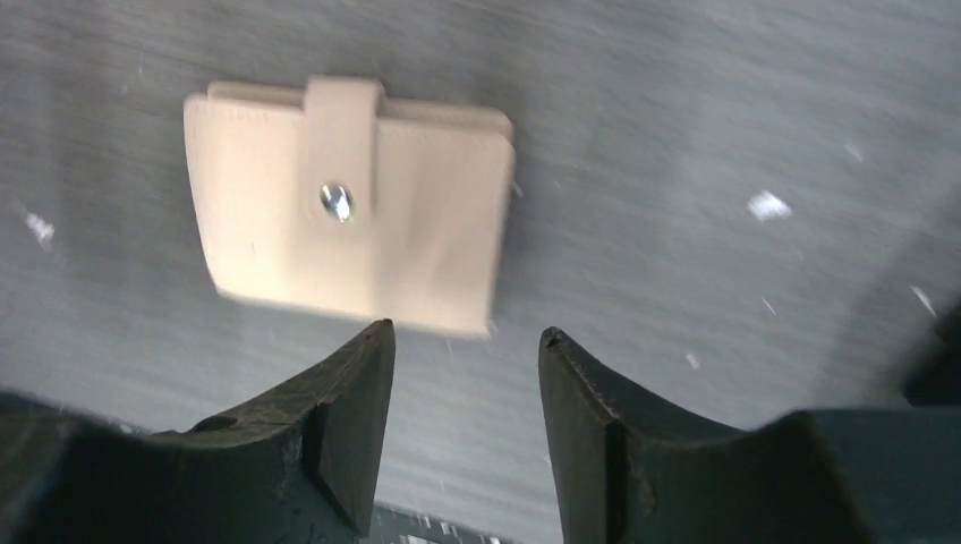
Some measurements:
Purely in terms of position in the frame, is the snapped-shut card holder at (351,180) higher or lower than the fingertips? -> higher
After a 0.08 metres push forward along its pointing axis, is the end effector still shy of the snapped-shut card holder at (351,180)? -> no
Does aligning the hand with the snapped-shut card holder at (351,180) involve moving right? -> no
